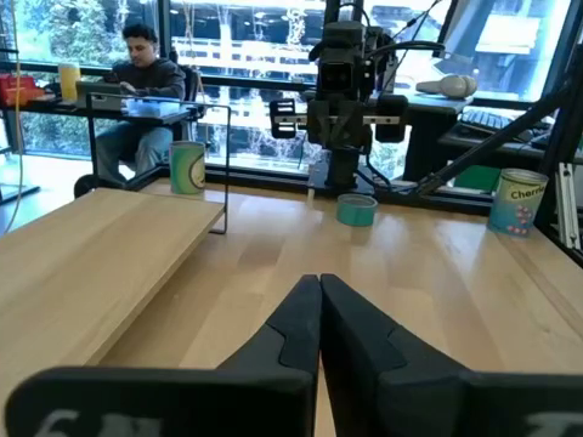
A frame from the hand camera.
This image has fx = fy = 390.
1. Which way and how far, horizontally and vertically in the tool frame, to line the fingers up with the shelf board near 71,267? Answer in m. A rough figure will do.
left 0.21 m, then down 0.11 m
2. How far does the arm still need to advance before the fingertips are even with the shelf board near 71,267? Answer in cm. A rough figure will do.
approx. 24 cm
